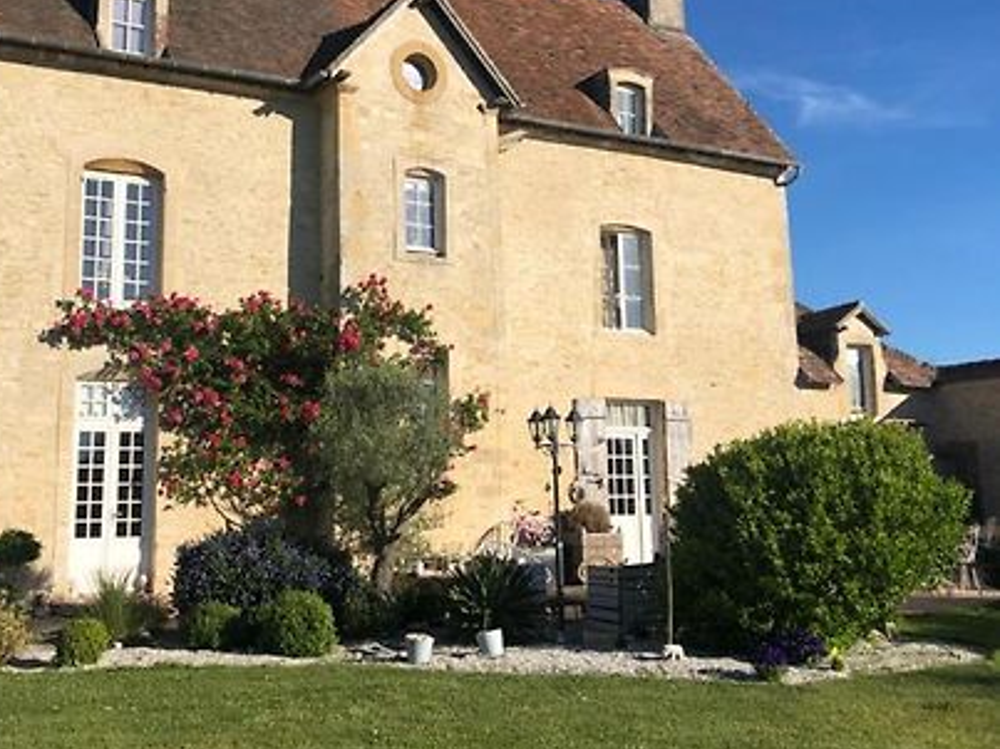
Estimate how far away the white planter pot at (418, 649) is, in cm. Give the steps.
Edges: (419, 633), (419, 665)
Physical size ≈ 30.7 cm
Apparent size = 665 - 633 = 32 px
Focal length ≈ 1240 px
Depth = focal length × physical size / apparent size = 1240 × 30.7 / 32 = 1189.6 cm
